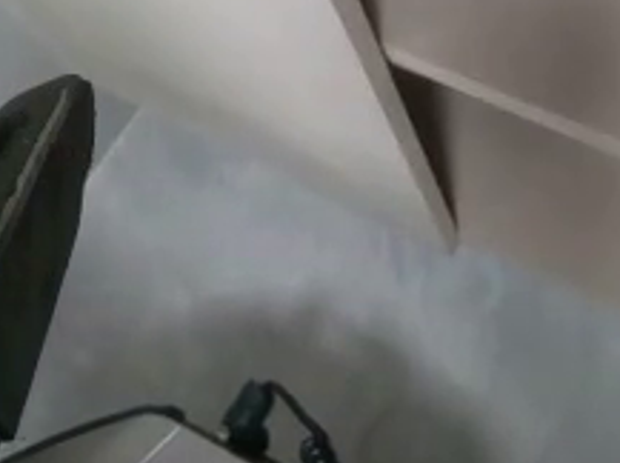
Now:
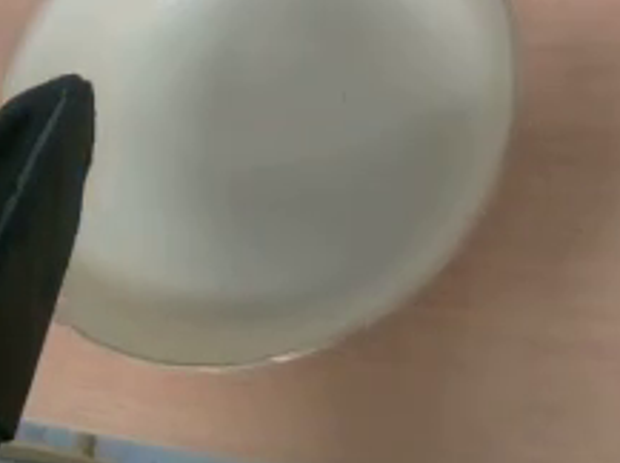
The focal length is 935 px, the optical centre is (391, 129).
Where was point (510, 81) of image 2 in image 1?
out of view
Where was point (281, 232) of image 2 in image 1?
out of view
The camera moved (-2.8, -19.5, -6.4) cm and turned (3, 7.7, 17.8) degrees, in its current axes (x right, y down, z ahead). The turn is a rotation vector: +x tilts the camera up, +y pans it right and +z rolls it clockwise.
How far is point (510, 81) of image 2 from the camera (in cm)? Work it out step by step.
Match in image 1: out of view, so can't triangulate
Estimated depth ~ 24.5 cm
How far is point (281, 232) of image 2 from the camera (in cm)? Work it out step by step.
Match in image 1: out of view, so can't triangulate
Estimated depth ~ 24.0 cm
